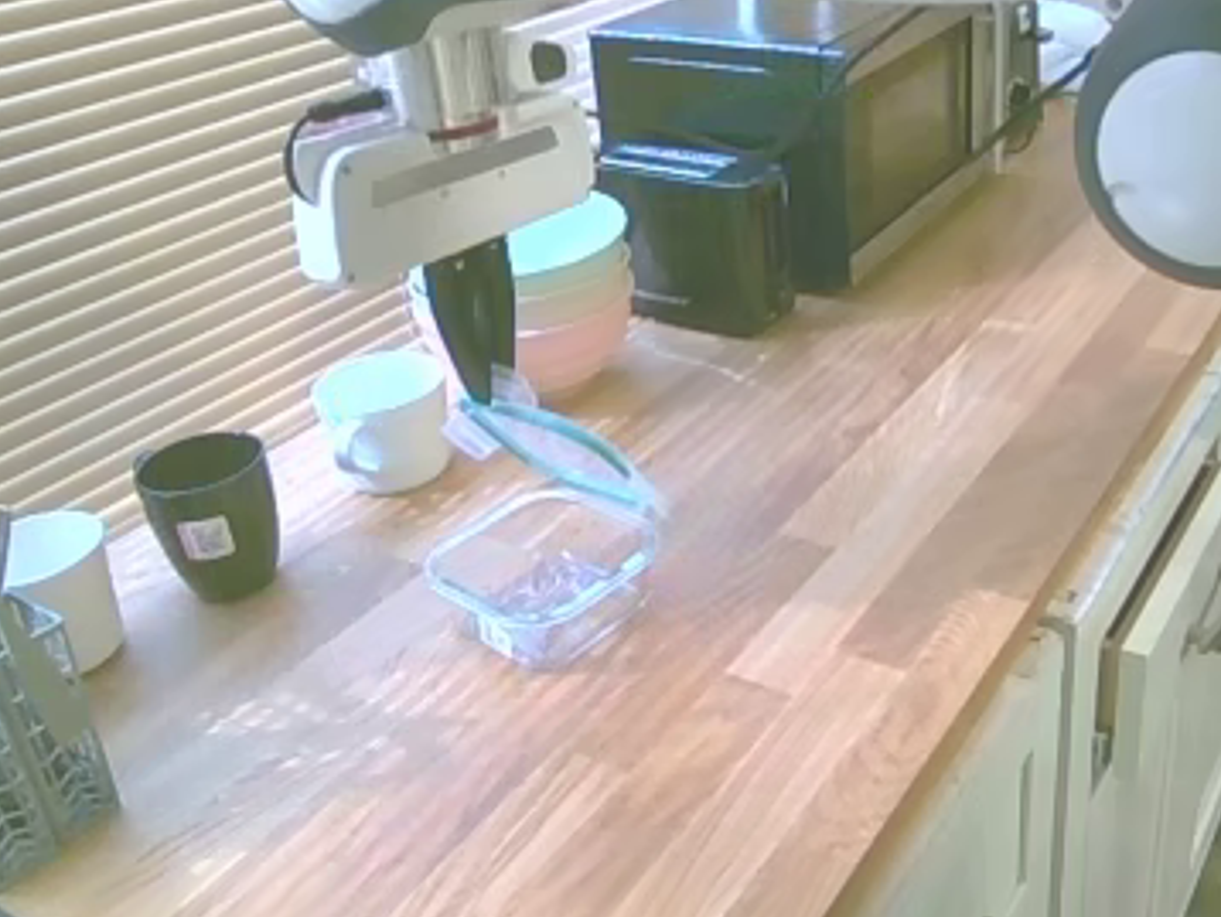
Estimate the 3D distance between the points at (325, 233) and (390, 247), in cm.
3.9
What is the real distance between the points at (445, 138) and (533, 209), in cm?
8.5
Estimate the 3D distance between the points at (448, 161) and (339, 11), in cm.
17.2
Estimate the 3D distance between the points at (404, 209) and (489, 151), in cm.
7.0
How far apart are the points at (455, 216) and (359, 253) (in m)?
0.067
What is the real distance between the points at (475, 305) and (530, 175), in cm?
8.4
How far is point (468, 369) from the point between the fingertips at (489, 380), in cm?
1.5
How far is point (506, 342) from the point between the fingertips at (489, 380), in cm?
2.7
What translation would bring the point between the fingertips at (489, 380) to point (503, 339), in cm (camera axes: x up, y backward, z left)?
2.5, 1.1, -1.1
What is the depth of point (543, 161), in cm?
80.4
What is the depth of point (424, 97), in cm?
71.2
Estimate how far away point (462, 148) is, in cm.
75.6
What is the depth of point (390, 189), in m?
0.722
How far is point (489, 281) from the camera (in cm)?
79.4
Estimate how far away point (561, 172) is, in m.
0.817
